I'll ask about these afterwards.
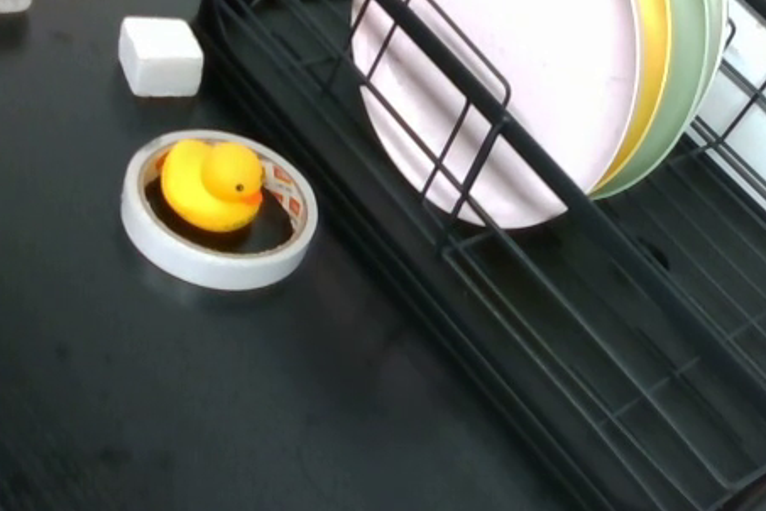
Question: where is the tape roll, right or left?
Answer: Left.

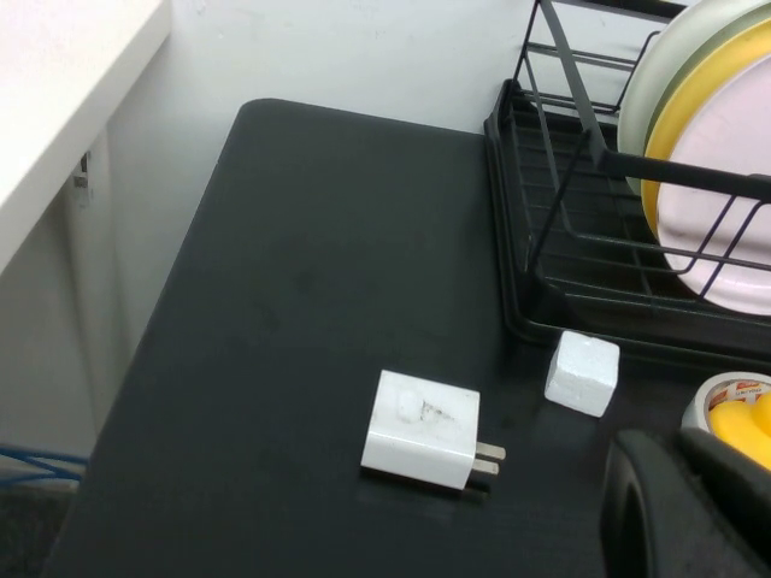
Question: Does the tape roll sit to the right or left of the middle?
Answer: Right.

